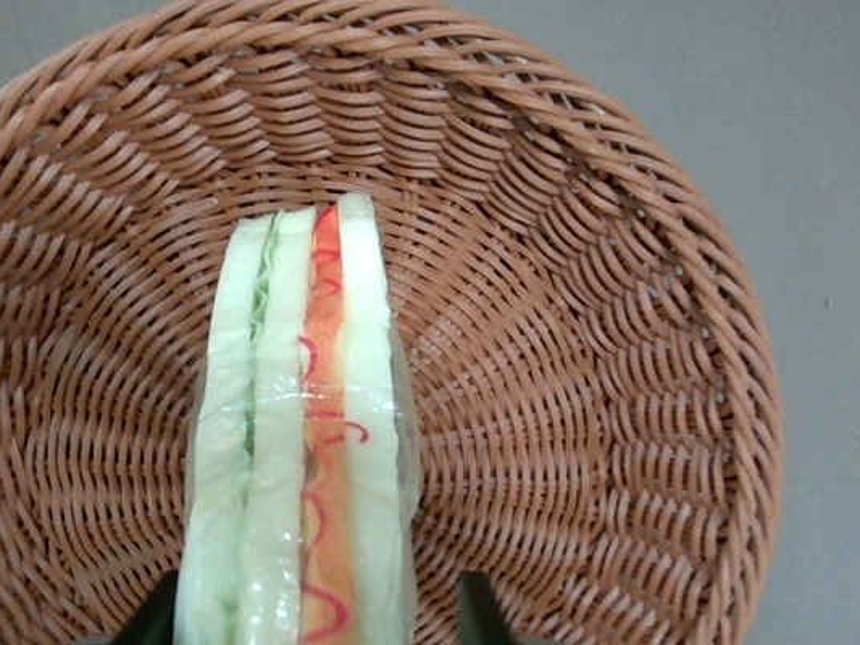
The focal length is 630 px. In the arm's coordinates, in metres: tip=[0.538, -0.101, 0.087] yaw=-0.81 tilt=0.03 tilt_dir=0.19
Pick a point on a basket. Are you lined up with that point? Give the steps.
Basket: at (575, 302)
Going straight down, the gripper lands at: (330, 595)
Error right in the picture ≈ 0.087 m
Error up in the picture ≈ 0.075 m
Picture right, in the arm's axes = (cos(yaw), sin(yaw)) = (cos(-0.81), sin(-0.81)) = (0.689, -0.724)
Picture up, in the arm's axes = (-sin(yaw), cos(yaw)) = (0.724, 0.689)
Move = error right × picture right + error up × picture up = 0.087 × (0.689, -0.724) + 0.075 × (0.724, 0.689) = (0.114, -0.011) m
Goal = tip + move = (0.538, -0.101) + (0.114, -0.011) = (0.652, -0.112) m
Length of the move = √(0.114² + (-0.011)²) = 0.115 m
Lined up (within 0.02 m)? 0.115 ≥ 0.02, so no
